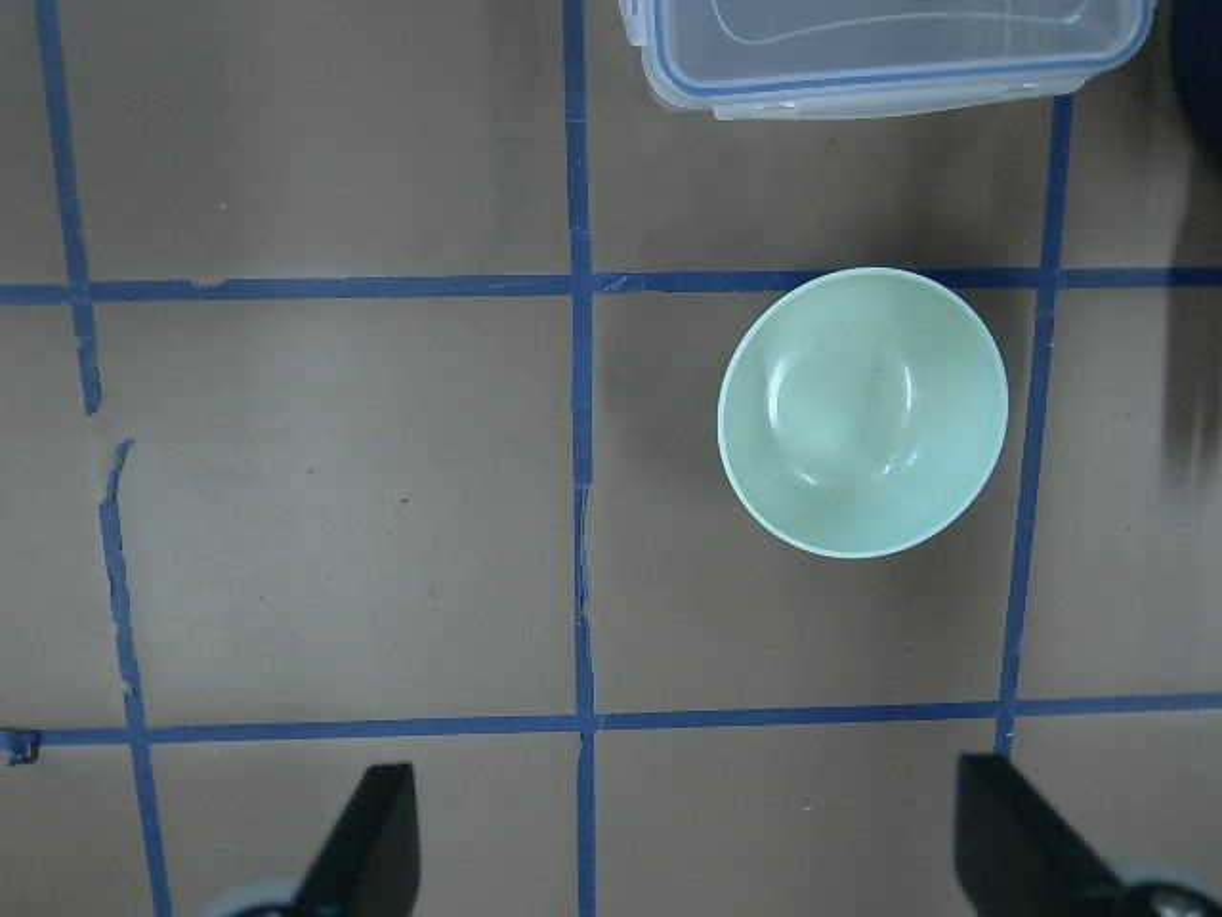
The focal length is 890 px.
Depth estimate for the green bowl, please. -> Roughly 45.5 centimeters.
Find the true width of the green bowl. -> Roughly 13.2 centimeters.
